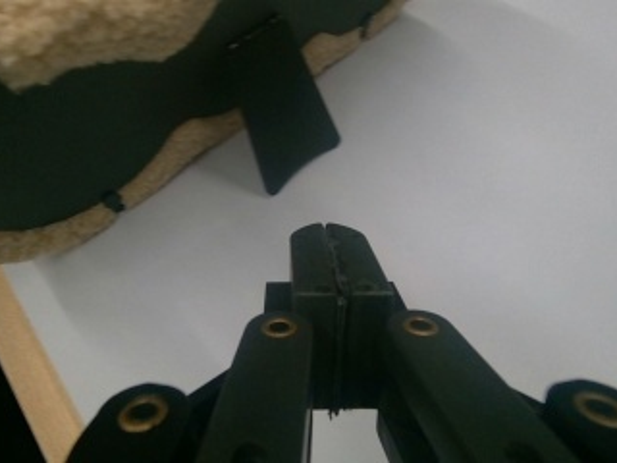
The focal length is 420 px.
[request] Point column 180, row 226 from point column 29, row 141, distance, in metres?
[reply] About 0.082 metres apart.
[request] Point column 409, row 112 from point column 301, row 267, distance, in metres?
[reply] About 0.179 metres apart.
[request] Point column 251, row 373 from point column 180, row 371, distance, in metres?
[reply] About 0.129 metres apart.
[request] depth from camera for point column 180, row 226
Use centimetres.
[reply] Approximately 20.8 centimetres.
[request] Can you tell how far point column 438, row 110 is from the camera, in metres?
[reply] It's roughly 0.242 metres from the lens.
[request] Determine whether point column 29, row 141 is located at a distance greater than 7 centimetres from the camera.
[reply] Yes.
